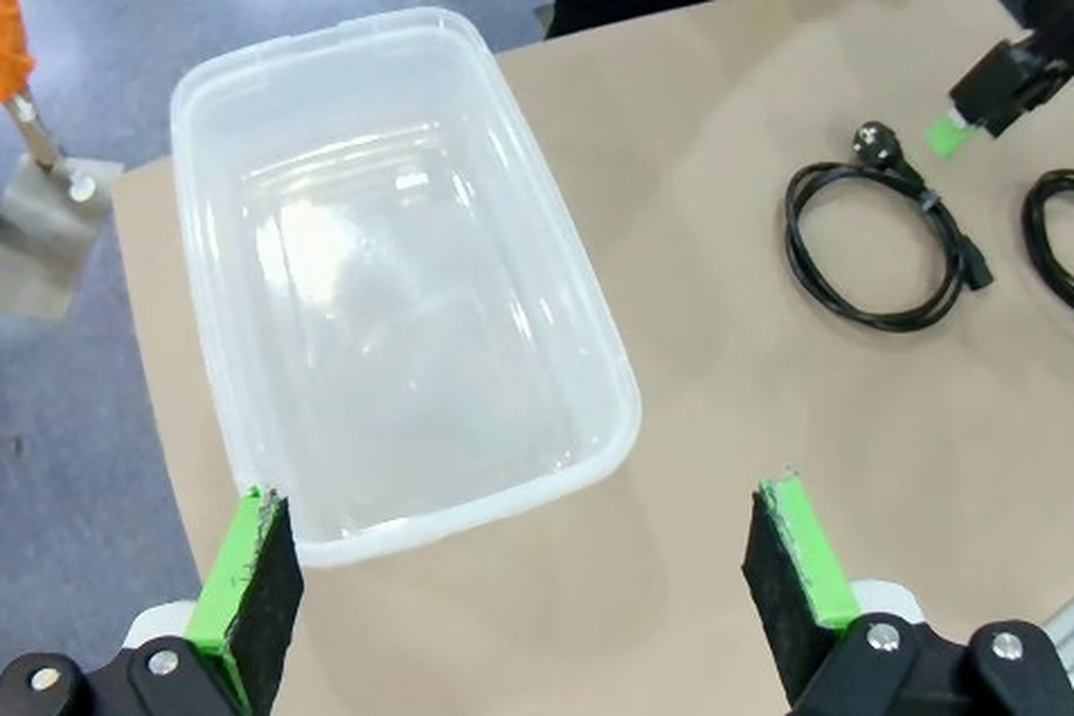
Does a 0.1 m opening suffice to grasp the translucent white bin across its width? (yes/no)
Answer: No
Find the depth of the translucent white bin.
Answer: 0.527 m
